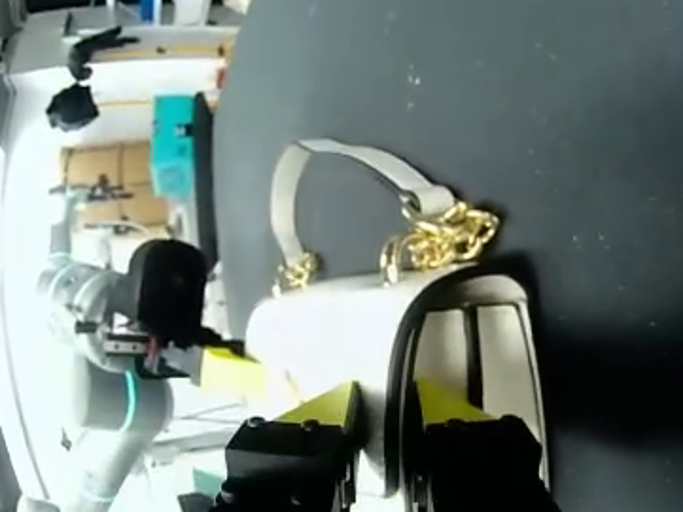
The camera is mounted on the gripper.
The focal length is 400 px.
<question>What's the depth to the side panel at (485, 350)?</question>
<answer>108 mm</answer>
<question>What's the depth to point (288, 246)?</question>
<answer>295 mm</answer>
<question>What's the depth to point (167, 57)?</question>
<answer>2920 mm</answer>
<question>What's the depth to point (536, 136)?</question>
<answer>101 mm</answer>
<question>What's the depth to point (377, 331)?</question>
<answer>106 mm</answer>
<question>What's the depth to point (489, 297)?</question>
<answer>108 mm</answer>
